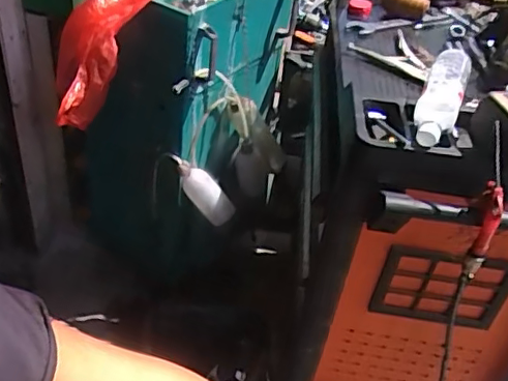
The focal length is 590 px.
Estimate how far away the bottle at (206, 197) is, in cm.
150.7
